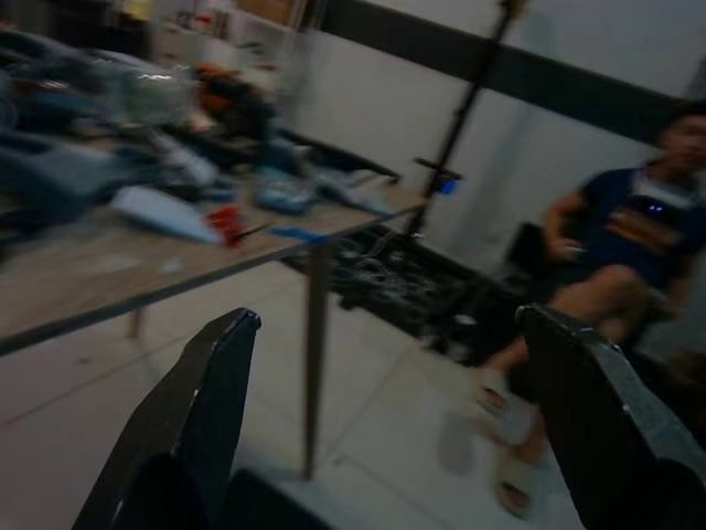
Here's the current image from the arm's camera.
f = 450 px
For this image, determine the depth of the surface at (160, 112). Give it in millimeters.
564 mm

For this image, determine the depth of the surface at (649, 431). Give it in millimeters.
68 mm

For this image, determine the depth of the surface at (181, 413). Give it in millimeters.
70 mm

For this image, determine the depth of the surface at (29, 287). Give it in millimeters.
284 mm

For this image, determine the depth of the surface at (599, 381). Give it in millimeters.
77 mm

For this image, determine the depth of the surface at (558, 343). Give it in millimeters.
92 mm

